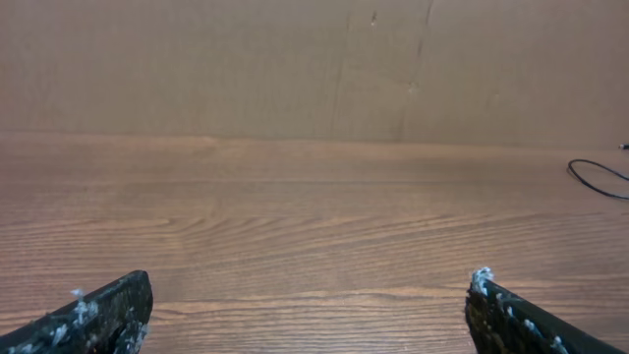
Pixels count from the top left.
Query: How far away from the viewer does the surface at (435, 145) sit in inches?
Result: Approximately 26.4 inches.
Query: Which is closest to the camera between the surface at (64, 57) and the surface at (430, 287)?
Result: Pretty sure it's the surface at (430, 287).
Query: Estimate the distance between the camera and the surface at (133, 294). Report lengths in inches.
Result: Roughly 3.3 inches from the viewpoint.
Query: How far is the surface at (145, 317) from where the picture was taken in inches?
Result: 3.6 inches.
Query: Guess how far the surface at (235, 109) is from the lens. Report lengths in inches.
Result: Around 22.9 inches.
Query: Give the 3D distance separating the surface at (235, 109) and the surface at (430, 287). Report lengths in inches.
Result: That's roughly 17.2 inches.
Query: In this picture, how far from the camera is the surface at (48, 214) in inches?
Result: About 14.3 inches from the camera.
